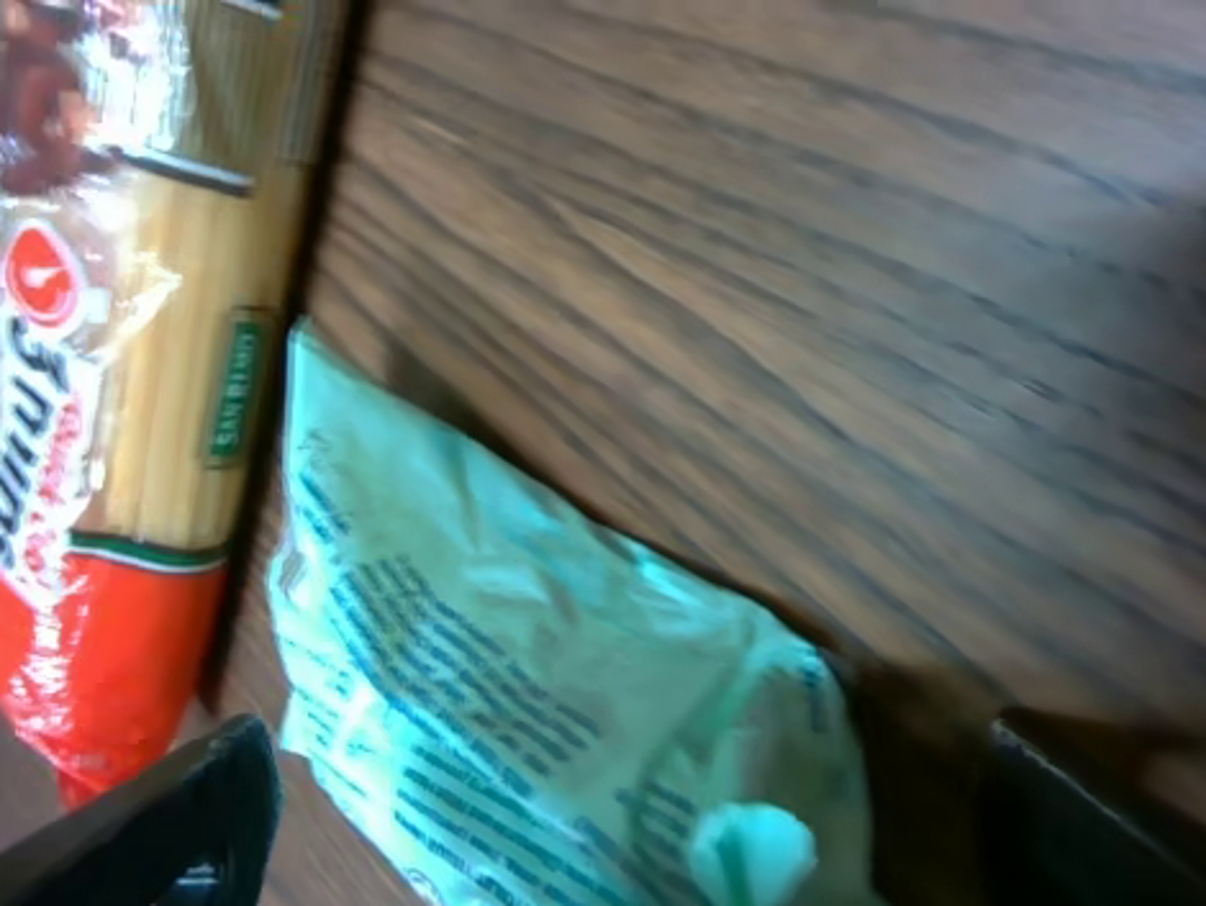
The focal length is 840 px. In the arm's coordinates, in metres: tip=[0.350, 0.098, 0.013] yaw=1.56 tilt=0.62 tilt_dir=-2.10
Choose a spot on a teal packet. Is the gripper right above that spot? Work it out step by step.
Teal packet: at (555, 694)
Spot straight below the gripper: (622, 763)
Error right in the picture: about -0.010 m
Error up in the picture: about 0.006 m
Picture right, in the arm's axes = (cos(yaw), sin(yaw)) = (cos(1.56), sin(1.56)) = (0.011, 1.000)
Picture up, in the arm's axes = (-sin(yaw), cos(yaw)) = (-1.000, 0.011)
Move = error right * picture right + error up * picture up = -0.010 * (0.011, 1.000) + 0.006 * (-1.000, 0.011) = (-0.006, -0.010) m
Goal = tip + move = (0.350, 0.098) + (-0.006, -0.010) = (0.344, 0.088) m
Distance to move = sqrt((-0.006)^2 + (-0.010)^2) = 0.012 m
Lined up (within 0.02 m)? 0.012 < 0.02, so yes
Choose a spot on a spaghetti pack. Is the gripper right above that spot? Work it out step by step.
Spaghetti pack: at (116, 386)
Spot straight below the gripper: (622, 763)
Error right in the picture: about -0.110 m
Error up in the picture: about 0.040 m
Picture right, in the arm's axes = (cos(yaw), sin(yaw)) = (cos(1.56), sin(1.56)) = (0.011, 1.000)
Picture up, in the arm's axes = (-sin(yaw), cos(yaw)) = (-1.000, 0.011)
Move = error right * picture right + error up * picture up = -0.110 * (0.011, 1.000) + 0.040 * (-1.000, 0.011) = (-0.041, -0.110) m
Goal = tip + move = (0.350, 0.098) + (-0.041, -0.110) = (0.309, -0.012) m
Distance to move = sqrt((-0.041)^2 + (-0.110)^2) = 0.117 m
Lined up (within 0.02 m)? 0.117 >= 0.02, so no
